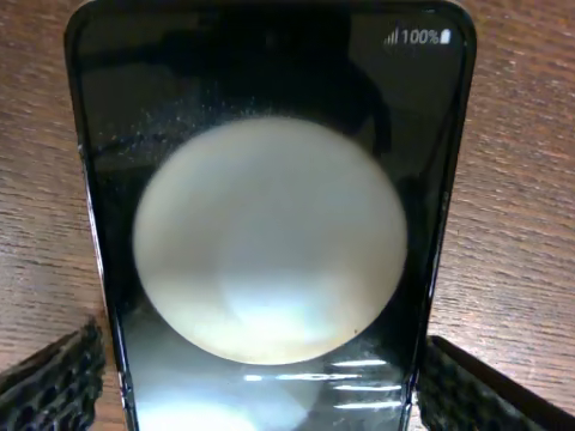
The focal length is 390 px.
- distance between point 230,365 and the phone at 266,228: 37 mm
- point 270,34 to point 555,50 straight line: 59 mm
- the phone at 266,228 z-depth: 80 mm
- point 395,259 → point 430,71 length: 39 mm
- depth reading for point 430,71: 76 mm
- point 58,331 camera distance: 96 mm
